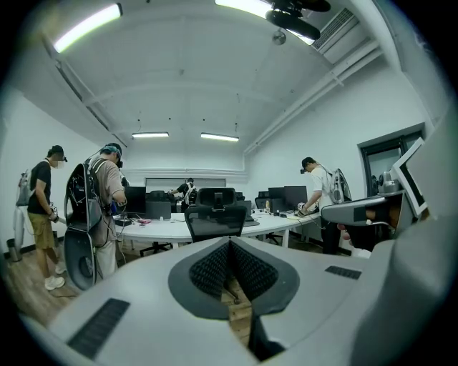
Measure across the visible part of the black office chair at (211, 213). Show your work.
Actual size ≈ 48.9 cm
Edges: (185, 217), (246, 209)
Size in the image = sqrt((246 - 185)^2 + (217 - 209)^2) = 62 px
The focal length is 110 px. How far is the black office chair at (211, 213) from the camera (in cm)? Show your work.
Depth = focal length * actual size / size in the image = 110 * 48.9 / 62 = 86.8 cm
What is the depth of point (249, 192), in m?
4.589
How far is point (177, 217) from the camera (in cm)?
149.4
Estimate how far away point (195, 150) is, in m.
4.244
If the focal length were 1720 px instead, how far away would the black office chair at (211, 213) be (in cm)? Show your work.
Depth = focal length * actual size / size in the image = 1720 * 48.9 / 62 = 1356.6 cm
